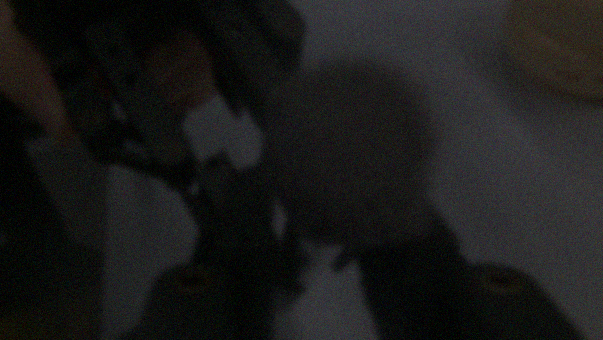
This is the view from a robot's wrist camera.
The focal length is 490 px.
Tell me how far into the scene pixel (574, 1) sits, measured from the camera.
23.9 cm
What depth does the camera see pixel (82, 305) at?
38.9 cm
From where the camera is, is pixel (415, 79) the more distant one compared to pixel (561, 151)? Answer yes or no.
yes
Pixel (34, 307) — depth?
37.1 cm
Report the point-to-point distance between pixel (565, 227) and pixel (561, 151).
4.6 cm
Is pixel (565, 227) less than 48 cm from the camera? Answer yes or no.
yes
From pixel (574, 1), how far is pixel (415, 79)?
9.7 cm
